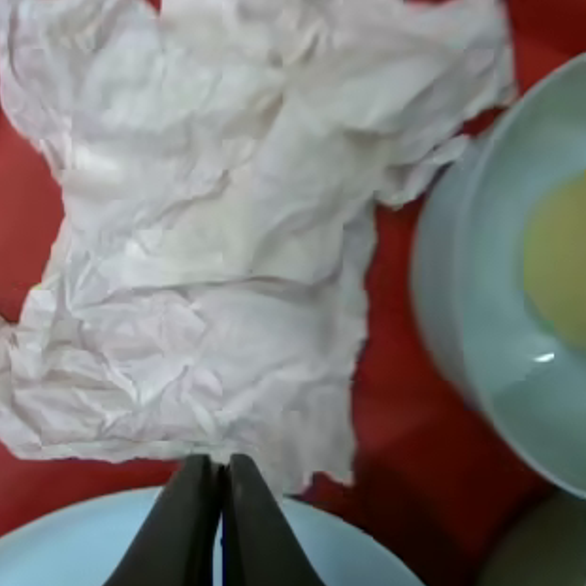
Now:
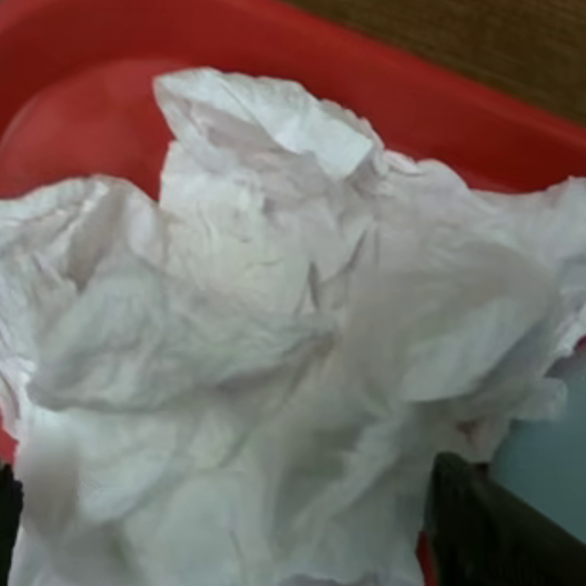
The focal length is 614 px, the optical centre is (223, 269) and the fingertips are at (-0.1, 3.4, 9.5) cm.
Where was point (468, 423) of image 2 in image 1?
[396, 167]
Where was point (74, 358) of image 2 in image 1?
[104, 89]
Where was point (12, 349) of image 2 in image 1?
[57, 111]
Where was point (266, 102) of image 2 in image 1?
out of view
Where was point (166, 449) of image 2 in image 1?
[169, 182]
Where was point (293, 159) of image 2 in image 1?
out of view
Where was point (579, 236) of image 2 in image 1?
[479, 25]
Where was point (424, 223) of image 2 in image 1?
[366, 25]
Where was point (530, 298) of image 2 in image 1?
[440, 64]
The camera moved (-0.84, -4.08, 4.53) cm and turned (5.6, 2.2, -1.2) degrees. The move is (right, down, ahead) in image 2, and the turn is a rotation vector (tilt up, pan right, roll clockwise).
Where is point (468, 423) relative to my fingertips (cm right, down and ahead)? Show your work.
In image 1: (396, 167)
Lens distortion: small
Without the rotation = (396, 167) rotated by (-5.6, -2.2, 1.2) degrees = (370, 232)
Disparity in y = 232 - 423 = -191 px
Pixels from centre = 232 - 269 = -37 px
Depth = (focal length * move down - pixels from centre * move ahead) / disparity = (614 * (-4.08) - (-37) * 4.53) / (-191) = (-2505.12 - (-167.61)) / (-191) = -2337.51 / (-191) = 12.2 cm
Right of the camera = (x - centre x) * depth / focal length = (468 - 223) * 12.2 / 614 = 4.9 cm
Down from the camera = (y - centre y) * depth / focal length = (423 - 269) * 12.2 / 614 = 3.1 cm
From the fingertips = (right, down, depth) - fingertips = (4.9, 3.1, 12.2) - (-0.1, 3.4, 9.5) = (5.0, -0.3, 2.7) cm
If I closed now, would that point be between the fingertips? no
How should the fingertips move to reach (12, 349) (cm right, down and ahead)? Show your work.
In image 1: (57, 111)
Lens distortion: small
Without the rotation = (57, 111) rotated by (-5.6, -2.2, 1.2) degrees = (38, 169)
Disparity in y = 169 - 349 = -180 px
Pixels from centre = 169 - 269 = -100 px
Depth = (focal length * move down - pixels from centre * move ahead) / disparity = (614 * (-4.08) - (-100) * 4.53) / (-180) = (-2505.12 - (-453)) / (-180) = -2052.12 / (-180) = 11.4 cm
Right of the camera = (x - centre x) * depth / focal length = (12 - 223) * 11.4 / 614 = -3.9 cm
Down from the camera = (y - centre y) * depth / focal length = (349 - 269) * 11.4 / 614 = 1.5 cm
From the fingertips = (right, down, depth) - fingertips = (-3.9, 1.5, 11.4) - (-0.1, 3.4, 9.5) = (-3.8, -1.9, 1.9) cm
If I closed now, would that point be between the fingertips? no
